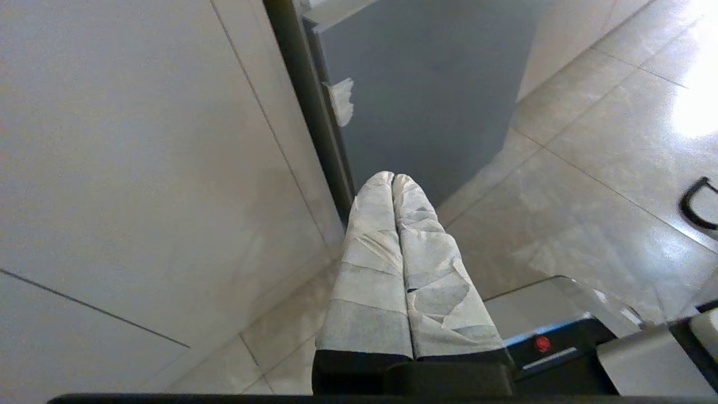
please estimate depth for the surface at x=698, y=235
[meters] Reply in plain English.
The surface at x=698, y=235 has a depth from the camera of 1.087 meters.
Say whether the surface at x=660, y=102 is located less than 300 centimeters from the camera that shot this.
Yes
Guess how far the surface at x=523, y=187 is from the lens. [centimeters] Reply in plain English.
In this image, the depth of the surface at x=523, y=187 is roughly 123.0 centimeters.
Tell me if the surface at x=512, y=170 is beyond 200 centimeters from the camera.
No
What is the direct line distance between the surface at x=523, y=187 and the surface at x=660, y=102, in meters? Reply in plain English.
The actual distance between the surface at x=523, y=187 and the surface at x=660, y=102 is close to 0.651 meters.
